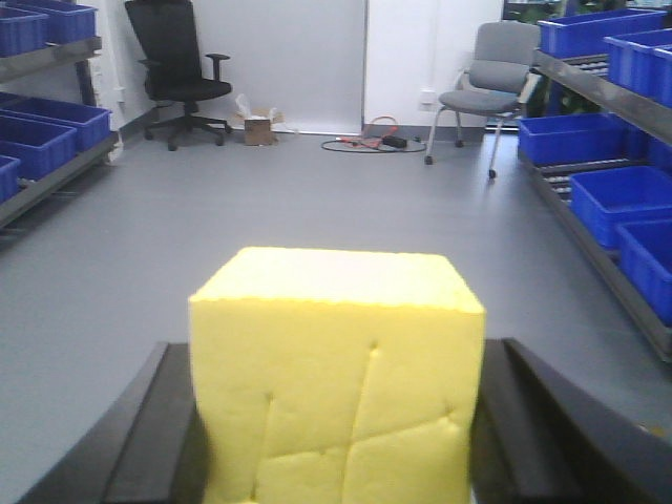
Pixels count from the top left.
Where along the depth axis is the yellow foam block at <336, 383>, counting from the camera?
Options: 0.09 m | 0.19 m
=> 0.09 m
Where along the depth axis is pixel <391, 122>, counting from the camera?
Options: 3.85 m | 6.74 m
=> 3.85 m
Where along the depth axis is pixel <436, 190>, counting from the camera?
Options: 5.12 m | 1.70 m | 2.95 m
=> 2.95 m
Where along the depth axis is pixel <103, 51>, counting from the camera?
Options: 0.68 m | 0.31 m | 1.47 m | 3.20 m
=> 3.20 m
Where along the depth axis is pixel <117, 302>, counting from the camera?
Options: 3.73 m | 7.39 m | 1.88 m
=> 1.88 m
